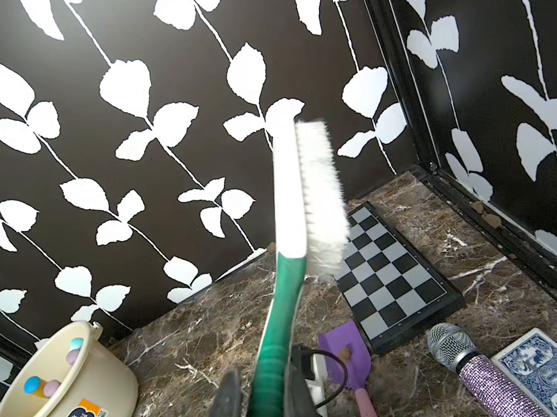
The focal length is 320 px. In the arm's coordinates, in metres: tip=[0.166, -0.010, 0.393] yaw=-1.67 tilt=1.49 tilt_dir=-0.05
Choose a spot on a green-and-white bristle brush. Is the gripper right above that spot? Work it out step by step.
Green-and-white bristle brush: pixel (312, 226)
Where the gripper would land: (261, 384)
Offset right in the image ≈ 0.027 m
Offset up in the image ≈ 0.046 m
Image right, in the arm's axes = (cos(yaw), sin(yaw)) = (cos(-1.67), sin(-1.67)) = (-0.099, -0.995)
Image up, in the arm's axes = (-sin(yaw), cos(yaw)) = (0.995, -0.099)
Move = offset right * image right + offset up * image up = 0.027 * (-0.099, -0.995) + 0.046 * (0.995, -0.099) = (0.043, -0.031) m
Target = tip + move = (0.166, -0.010) + (0.043, -0.031) = (0.209, -0.041) m
Length of the move = sqrt(0.043^2 + (-0.031)^2) = 0.053 m
Lined up (within 0.02 m)? 0.053 >= 0.02, so no
